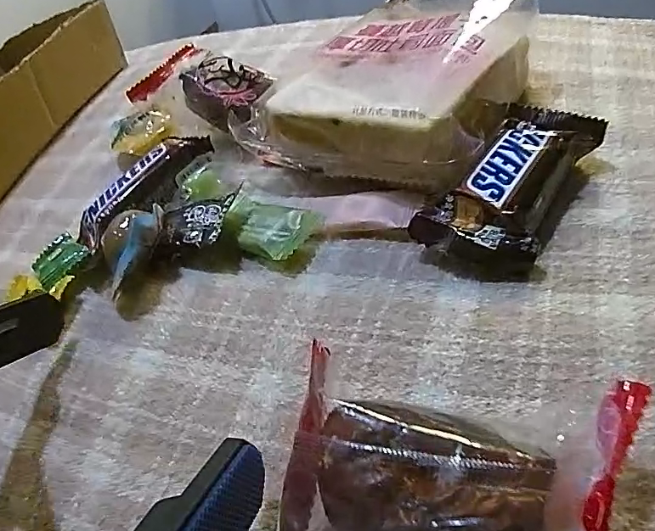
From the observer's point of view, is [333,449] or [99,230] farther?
[99,230]

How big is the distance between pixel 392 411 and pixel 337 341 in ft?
0.18

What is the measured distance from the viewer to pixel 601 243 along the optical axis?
152mm

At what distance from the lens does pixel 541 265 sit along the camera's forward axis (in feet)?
0.50

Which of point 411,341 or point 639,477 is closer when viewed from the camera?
point 639,477

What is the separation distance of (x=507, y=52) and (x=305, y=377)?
0.15 meters

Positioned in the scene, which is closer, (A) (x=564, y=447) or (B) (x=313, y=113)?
(A) (x=564, y=447)

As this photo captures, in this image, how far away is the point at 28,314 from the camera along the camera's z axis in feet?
0.53

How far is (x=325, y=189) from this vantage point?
0.21 metres

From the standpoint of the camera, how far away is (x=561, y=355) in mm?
129

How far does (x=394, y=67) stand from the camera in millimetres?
196

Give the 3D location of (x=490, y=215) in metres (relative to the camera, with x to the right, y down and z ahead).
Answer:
(0.050, -0.016, 0.156)

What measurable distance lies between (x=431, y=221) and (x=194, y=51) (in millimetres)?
170

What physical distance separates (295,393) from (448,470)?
0.217 ft

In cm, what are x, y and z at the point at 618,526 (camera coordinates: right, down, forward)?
(6.2, 5.9, 9.3)

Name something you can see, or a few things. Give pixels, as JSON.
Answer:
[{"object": "clear red-edged pastry bag", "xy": [453, 496]}]

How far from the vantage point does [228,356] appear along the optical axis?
160 millimetres

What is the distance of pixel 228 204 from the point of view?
196 millimetres
